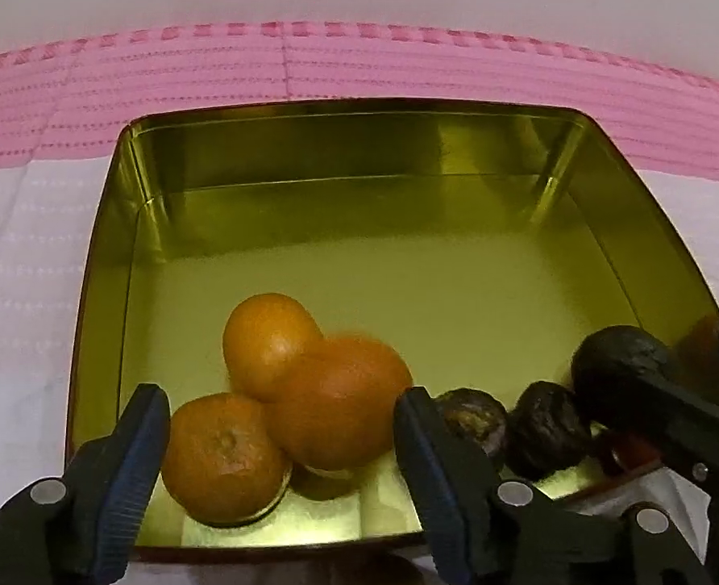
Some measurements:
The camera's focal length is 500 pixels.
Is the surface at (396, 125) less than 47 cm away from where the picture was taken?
Yes.
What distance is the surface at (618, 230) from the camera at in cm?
About 22.8 cm.
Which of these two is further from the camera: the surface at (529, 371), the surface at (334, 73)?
The surface at (334, 73), it's more distant.
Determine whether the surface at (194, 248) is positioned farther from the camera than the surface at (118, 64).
No.
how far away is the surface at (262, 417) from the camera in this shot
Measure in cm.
14.5 cm from the camera.
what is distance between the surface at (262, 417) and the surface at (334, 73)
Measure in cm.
I get 24.9 cm.
